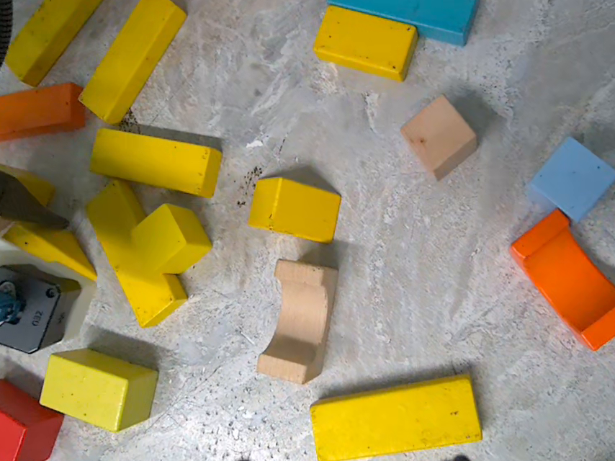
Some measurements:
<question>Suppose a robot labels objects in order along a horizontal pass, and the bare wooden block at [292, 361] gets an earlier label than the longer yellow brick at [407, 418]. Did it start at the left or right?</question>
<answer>Left</answer>
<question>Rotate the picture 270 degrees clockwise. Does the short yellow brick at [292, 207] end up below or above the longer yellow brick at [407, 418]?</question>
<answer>Below</answer>
